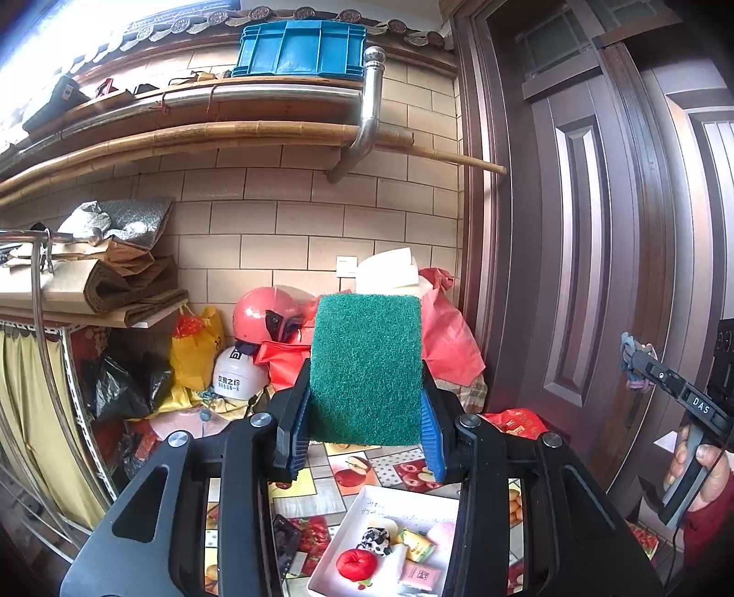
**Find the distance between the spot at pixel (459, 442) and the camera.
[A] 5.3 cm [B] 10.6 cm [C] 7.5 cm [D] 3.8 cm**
[C] 7.5 cm

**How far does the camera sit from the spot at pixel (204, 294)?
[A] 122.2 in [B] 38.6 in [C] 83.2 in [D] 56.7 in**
[B] 38.6 in

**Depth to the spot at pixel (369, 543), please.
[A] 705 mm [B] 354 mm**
[B] 354 mm

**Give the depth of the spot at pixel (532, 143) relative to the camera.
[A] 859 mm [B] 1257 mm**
[A] 859 mm

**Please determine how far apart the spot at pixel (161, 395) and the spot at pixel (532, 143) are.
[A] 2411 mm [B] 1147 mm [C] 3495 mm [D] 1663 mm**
[D] 1663 mm

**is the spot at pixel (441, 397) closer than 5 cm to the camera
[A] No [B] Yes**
[A] No

